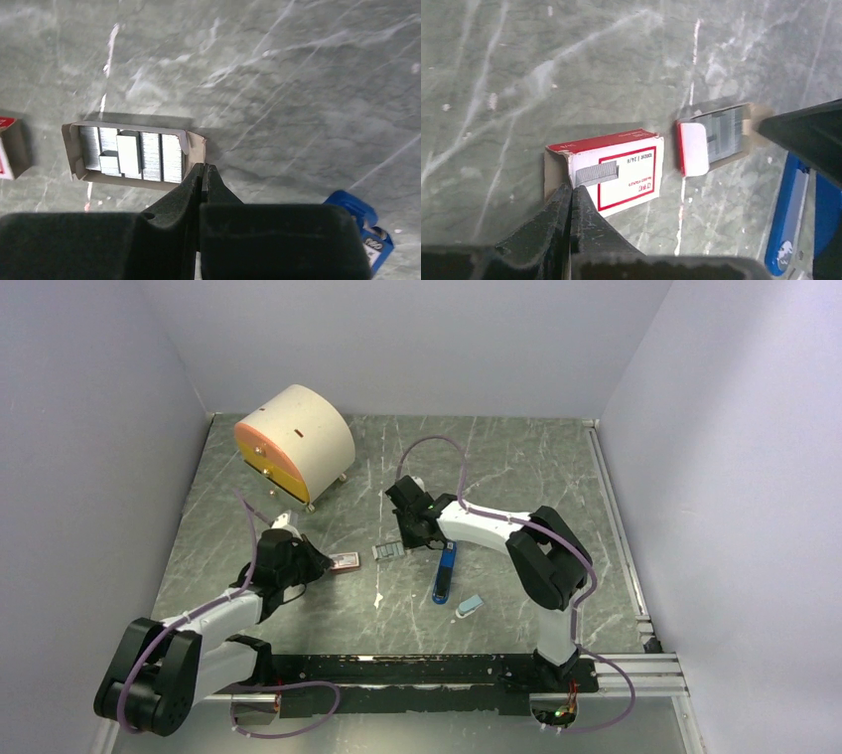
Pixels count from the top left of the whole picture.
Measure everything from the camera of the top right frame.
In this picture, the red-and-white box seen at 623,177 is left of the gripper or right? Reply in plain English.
To reach the red-and-white box seen at 623,177, the hand has to go right.
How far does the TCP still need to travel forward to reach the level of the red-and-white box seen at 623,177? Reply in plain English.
In the pointing direction, the distance still to close between the jaws and the red-and-white box seen at 623,177 is 0.6in.
